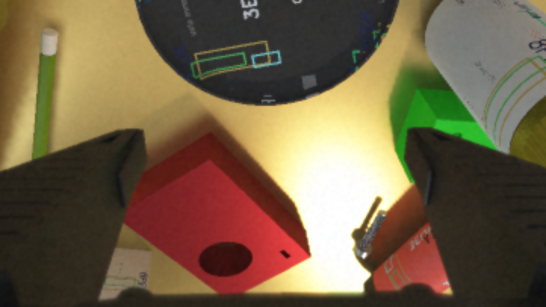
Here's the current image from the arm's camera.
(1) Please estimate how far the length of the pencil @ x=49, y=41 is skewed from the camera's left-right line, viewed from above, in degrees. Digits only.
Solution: 72
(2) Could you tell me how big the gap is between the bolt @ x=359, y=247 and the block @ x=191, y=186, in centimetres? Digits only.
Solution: 5
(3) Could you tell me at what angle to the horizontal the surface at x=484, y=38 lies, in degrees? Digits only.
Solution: 90
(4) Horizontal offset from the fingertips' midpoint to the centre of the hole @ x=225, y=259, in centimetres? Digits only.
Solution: 23
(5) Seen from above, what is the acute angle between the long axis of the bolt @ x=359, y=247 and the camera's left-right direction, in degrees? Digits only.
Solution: 73
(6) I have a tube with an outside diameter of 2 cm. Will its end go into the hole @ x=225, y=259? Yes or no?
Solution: yes
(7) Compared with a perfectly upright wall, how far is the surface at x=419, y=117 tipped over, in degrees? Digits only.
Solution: 0
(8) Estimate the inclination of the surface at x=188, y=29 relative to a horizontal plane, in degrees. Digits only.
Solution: 0
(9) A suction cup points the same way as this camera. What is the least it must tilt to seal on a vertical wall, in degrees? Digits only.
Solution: 50
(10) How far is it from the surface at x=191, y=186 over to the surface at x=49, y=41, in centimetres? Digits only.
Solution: 13
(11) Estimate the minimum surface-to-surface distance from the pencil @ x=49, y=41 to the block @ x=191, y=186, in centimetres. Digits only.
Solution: 5
